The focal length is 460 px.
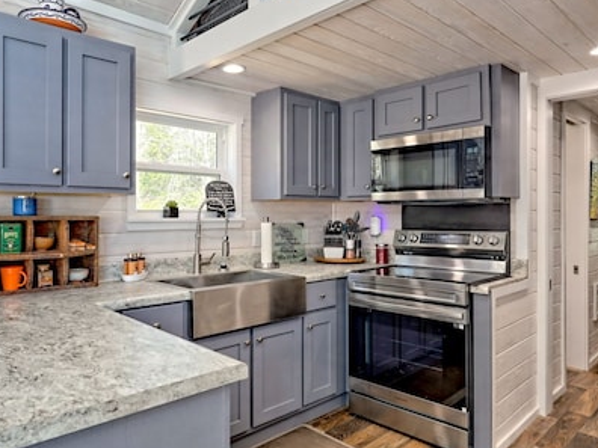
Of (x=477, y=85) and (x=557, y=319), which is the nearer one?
(x=477, y=85)

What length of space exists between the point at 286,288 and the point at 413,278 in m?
0.80

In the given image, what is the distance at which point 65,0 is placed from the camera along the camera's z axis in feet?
7.66

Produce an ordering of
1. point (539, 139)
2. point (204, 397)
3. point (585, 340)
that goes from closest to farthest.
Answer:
point (204, 397), point (539, 139), point (585, 340)

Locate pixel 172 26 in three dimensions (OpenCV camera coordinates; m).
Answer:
(-0.78, -1.22, 2.75)

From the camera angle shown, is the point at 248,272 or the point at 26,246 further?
the point at 248,272

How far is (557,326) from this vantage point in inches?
137

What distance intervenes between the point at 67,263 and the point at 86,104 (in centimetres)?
80

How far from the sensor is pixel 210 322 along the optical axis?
2.30 meters

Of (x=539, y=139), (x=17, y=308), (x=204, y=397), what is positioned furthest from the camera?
(x=539, y=139)

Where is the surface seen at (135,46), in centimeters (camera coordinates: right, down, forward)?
(-98, -107, 265)

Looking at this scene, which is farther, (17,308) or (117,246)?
(117,246)

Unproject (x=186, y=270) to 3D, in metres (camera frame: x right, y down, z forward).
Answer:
(-0.71, 0.29, 2.88)

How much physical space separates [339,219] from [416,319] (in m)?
1.43

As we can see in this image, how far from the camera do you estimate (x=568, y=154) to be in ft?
13.3

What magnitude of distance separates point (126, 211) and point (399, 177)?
69.3 inches

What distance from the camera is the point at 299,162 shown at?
3.28 m

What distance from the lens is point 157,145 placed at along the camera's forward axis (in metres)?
2.88

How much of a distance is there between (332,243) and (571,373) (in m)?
2.27

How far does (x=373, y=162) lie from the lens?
3243mm

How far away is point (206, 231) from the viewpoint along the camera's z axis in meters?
3.04

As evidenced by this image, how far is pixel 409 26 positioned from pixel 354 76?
79 cm

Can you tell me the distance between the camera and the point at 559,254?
3.50m
